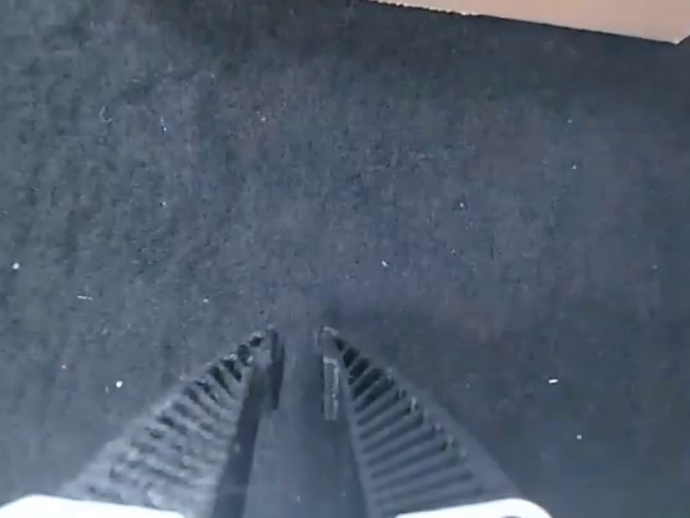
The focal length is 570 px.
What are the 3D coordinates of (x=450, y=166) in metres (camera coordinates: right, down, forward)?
(0.026, -0.023, 0.141)

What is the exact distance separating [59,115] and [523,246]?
0.117 meters

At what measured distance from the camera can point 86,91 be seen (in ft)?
0.455

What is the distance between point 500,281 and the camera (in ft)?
0.456

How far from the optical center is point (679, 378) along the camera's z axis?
143 millimetres

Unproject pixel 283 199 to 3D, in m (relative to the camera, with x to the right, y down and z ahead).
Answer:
(-0.015, -0.014, 0.139)

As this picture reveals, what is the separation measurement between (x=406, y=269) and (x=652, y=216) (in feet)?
0.211

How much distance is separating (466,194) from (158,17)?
0.291 ft

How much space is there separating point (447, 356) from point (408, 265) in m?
0.023

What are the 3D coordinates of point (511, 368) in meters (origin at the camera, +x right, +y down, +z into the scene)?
(0.040, 0.026, 0.137)

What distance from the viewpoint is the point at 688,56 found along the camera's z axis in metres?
0.149

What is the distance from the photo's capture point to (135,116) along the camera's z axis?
0.458 feet

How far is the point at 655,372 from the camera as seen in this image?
143 millimetres

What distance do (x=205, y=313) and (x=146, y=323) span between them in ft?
0.047

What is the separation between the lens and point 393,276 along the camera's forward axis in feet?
0.454

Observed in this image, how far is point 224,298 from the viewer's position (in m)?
0.137

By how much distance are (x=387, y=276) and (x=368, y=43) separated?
0.059 metres

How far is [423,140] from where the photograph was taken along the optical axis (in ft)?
0.462
